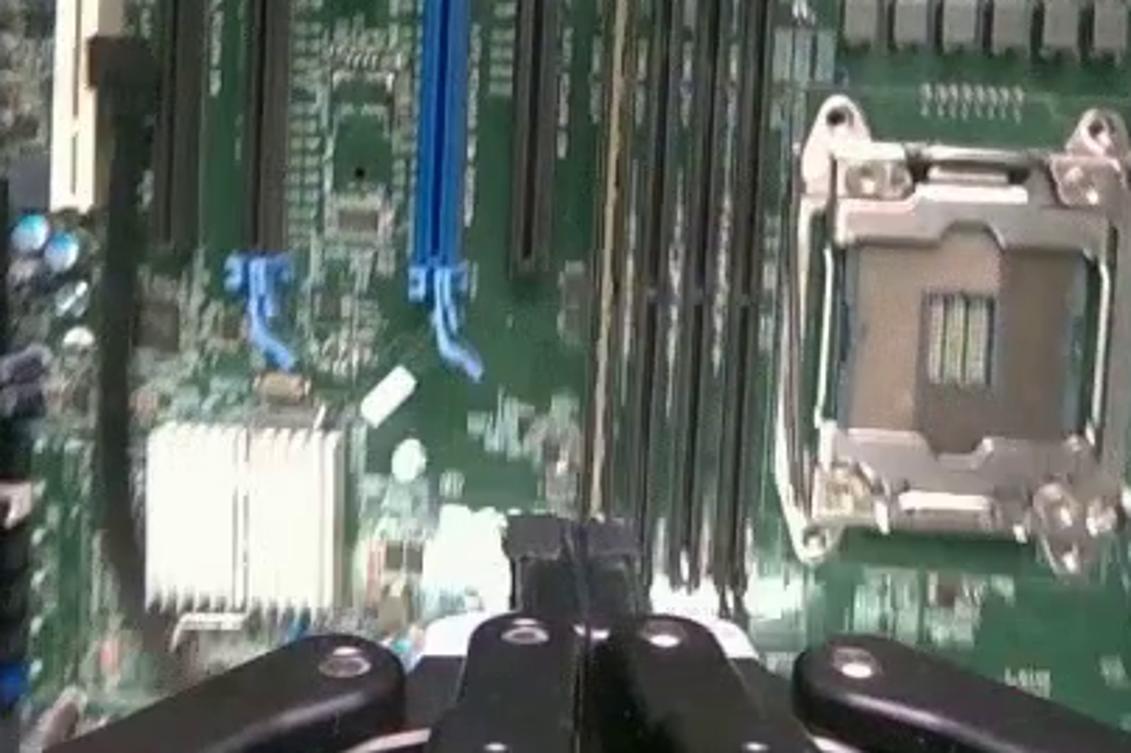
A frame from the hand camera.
Query: To bring the socket to the board @ (342, 174), should the robot move it toward the left or the right side of the image?
Result: left
Query: Is the finned silver heatsink under 0.029 meters across?
Result: Nope
Query: Looking at this image, is the socket placed to the right or the left of the ram?
Result: right
Query: Imagine someone sliding the finned silver heatsink over to the socket. Right or left, in the image?
Result: right
